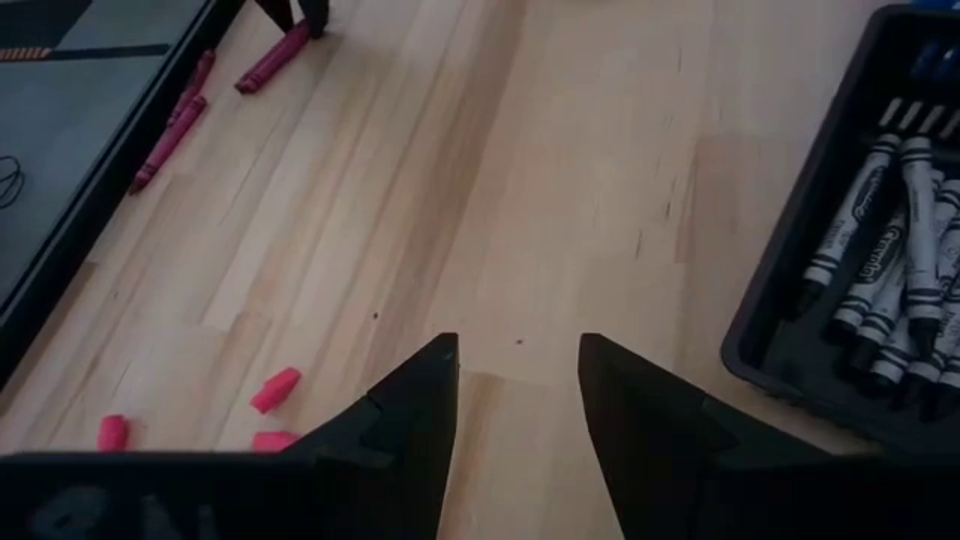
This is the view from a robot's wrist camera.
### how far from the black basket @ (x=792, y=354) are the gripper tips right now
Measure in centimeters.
13.2 centimeters

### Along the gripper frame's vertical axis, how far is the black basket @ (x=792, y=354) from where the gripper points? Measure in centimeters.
down 3.6 centimeters

